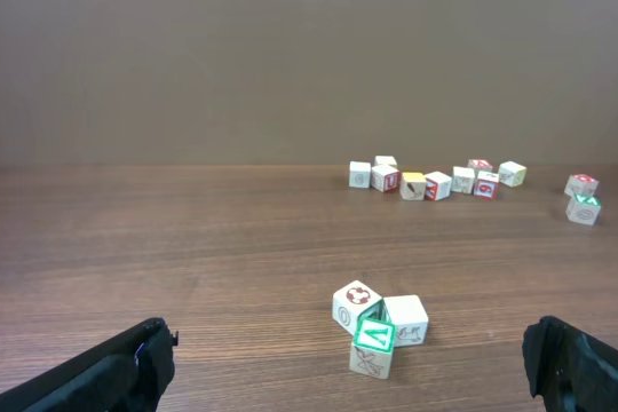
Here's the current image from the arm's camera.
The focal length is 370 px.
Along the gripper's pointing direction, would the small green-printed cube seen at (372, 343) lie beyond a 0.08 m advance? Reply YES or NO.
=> YES
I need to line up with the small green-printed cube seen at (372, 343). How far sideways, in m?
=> Right by 0.014 m
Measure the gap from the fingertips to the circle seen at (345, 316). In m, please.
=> 0.228 m
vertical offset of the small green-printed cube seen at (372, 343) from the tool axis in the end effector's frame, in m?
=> Down by 0.139 m
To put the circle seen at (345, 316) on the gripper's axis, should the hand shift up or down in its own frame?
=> Down
